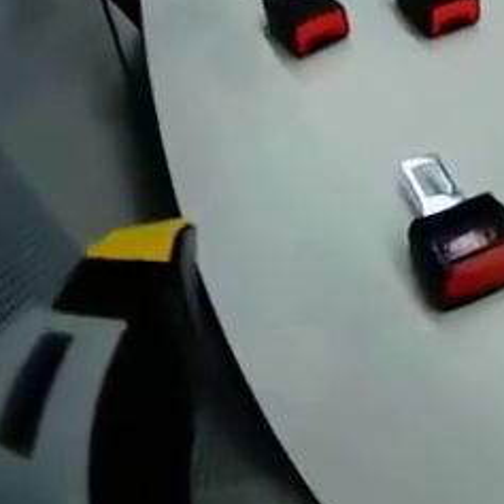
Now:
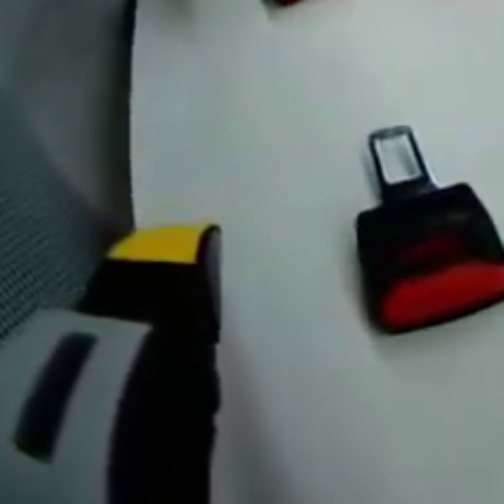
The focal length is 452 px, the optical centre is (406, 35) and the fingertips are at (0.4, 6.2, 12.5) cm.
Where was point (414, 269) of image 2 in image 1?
[460, 258]
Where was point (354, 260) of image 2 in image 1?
[406, 258]
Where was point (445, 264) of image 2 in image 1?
[485, 250]
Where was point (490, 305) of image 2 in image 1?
out of view
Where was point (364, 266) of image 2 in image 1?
[416, 262]
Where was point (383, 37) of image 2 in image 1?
[393, 85]
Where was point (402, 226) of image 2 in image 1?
[449, 226]
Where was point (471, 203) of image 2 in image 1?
[496, 206]
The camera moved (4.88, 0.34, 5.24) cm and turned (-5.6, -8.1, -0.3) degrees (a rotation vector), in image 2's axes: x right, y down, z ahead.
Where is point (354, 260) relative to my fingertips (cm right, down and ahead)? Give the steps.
Match in image 1: (406, 258)
Lens distortion: significant, but it mostly cancels in the depth
Without the rotation = (406, 258) rotated by (5.6, 8.1, 0.3) degrees = (468, 207)
Parallax in x = 468 - 354 = 114 px
Pixels from centre = 468 - 406 = 62 px
Depth = (focal length * move right - pixels from centre * move ahead) / parallax = (452 * 4.88 - 62 * 5.24) / 114 = (2205.76 - 324.88) / 114 = 1880.88 / 114 = 16.5 cm
Right of the camera ≈ -2.1 cm
Down from the camera ≈ 9.1 cm
From the fingertips = (right, down, depth) - fingertips = (-2.1, 9.1, 16.5) - (0.4, 6.2, 12.5) = (-2.5, 2.9, 4.0) cm
Between the fingers? no
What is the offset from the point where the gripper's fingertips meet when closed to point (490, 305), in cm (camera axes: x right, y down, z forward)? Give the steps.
Match in image 1: out of view, so can't triangulate
Depth ≈ 13.8 cm
Right of the camera ≈ 3.0 cm
Down from the camera ≈ 9.6 cm
From the fingertips = (right, down, depth) - fingertips = (3.0, 9.6, 13.8) - (0.4, 6.2, 12.5) = (2.6, 3.4, 1.3) cm
Between the fingers? no
